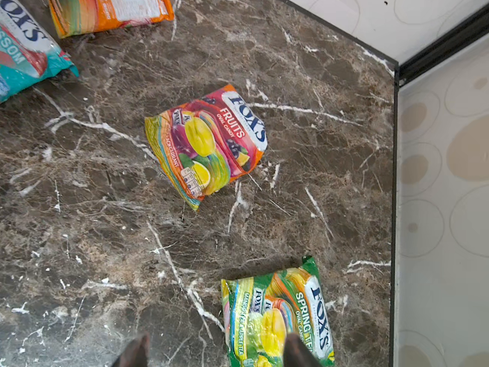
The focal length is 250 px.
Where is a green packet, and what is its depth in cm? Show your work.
Pixel: (274, 304)
Endpoints: (226, 342), (327, 321)
Span in the image = √((327 - 226)² + (342 - 321)²) = 103 px
True span ≈ 13.5 cm
Distance from the camera = focal length · true span / span in the image = 250 · 13.5 / 103 = 32.8 cm
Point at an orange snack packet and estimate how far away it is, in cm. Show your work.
Pixel: (89, 7)
Endpoints: (50, 10), (172, 10)
Span in the image = 172 - 50 = 122 px
True span ≈ 14.8 cm
Distance from the camera = focal length · true span / span in the image = 250 · 14.8 / 122 = 30.3 cm
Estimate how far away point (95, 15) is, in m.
0.308
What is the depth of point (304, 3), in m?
0.473
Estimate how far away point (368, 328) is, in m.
0.383
